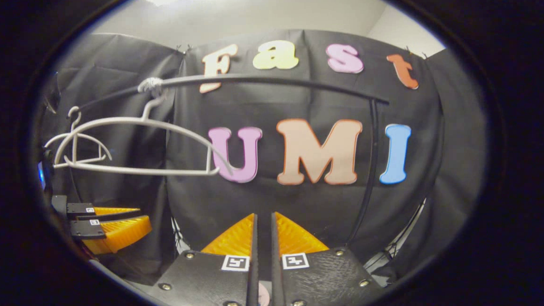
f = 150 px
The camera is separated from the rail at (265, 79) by 23.0 cm.
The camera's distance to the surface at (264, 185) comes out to 65.2 cm.
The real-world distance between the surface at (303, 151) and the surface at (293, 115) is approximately 17.3 cm.
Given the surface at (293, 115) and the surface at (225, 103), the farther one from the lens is the surface at (225, 103).
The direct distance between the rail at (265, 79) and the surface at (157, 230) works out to 102.2 cm.
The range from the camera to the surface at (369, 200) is 54.3 cm.
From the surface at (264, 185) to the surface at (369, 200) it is 50.1 cm.
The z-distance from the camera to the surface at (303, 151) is 59.4 cm.
